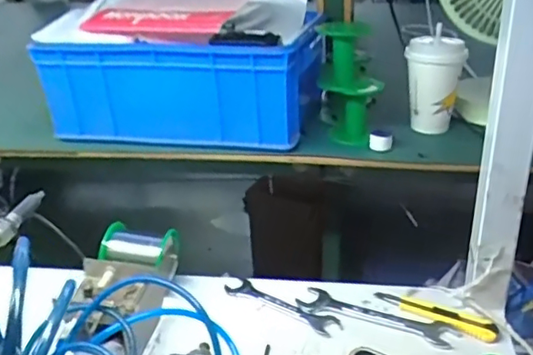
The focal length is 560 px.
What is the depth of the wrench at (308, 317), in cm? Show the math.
Edges: (223, 276), (342, 327)
Real size across the view ≈ 15.1 cm
Apparent size = √((342 − 223)² + (327 − 276)²) = 129 px
Distance = focal length × real size ÷ apparent size = 560 × 15.1 ÷ 129 = 65.6 cm
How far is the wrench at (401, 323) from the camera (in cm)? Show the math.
Edges: (295, 300), (447, 342)
Real size across the view ≈ 17.7 cm
Apparent size = √((447 − 295)² + (342 − 300)²) = 158 px
Distance = focal length × real size ÷ apparent size = 560 × 17.7 ÷ 158 = 62.7 cm
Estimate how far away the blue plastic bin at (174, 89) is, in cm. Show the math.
Edges: (45, 101), (318, 74)
Real size across the view ≈ 37.7 cm
Apparent size = √((318 − 45)² + (101 − 74)²) = 274 px
Distance = focal length × real size ÷ apparent size = 560 × 37.7 ÷ 274 = 77.1 cm
